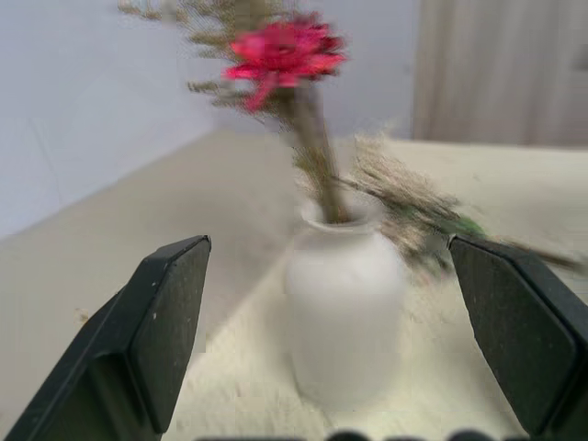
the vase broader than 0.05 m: yep
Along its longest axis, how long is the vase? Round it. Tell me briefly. Tip to tip, the vase measures about 0.13 m.
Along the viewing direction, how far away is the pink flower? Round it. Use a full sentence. The distance from the camera to the pink flower comes out to 0.17 m.
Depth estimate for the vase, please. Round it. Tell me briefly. The vase appears at a camera distance of 0.19 m.
